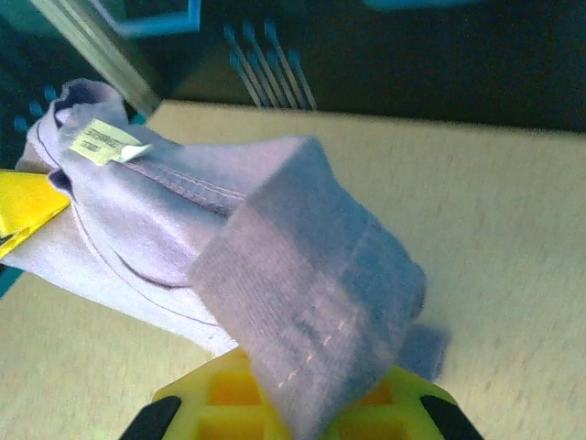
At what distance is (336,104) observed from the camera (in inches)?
18.96

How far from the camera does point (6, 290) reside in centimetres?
58.9

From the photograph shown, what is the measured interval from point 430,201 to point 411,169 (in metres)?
0.05

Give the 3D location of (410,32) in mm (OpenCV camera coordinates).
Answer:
(112, -183, 341)

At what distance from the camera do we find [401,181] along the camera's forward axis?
390 mm

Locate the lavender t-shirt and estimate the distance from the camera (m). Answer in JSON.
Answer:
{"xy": [293, 267], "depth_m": 0.060}

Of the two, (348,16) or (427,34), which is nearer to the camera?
(427,34)

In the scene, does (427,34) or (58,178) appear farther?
(427,34)

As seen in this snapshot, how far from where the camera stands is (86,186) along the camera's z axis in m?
0.14

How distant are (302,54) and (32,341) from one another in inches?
20.79

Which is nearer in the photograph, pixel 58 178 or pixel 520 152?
pixel 58 178

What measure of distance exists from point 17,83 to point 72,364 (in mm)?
474

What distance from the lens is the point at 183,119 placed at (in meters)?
0.65

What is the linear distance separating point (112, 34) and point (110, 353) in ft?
1.76

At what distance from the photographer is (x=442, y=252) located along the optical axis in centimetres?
32.9

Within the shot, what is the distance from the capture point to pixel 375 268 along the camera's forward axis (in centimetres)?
6.2

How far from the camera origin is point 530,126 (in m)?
0.36

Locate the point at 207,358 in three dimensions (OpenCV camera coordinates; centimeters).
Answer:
(-9.0, 13.9, 36.9)
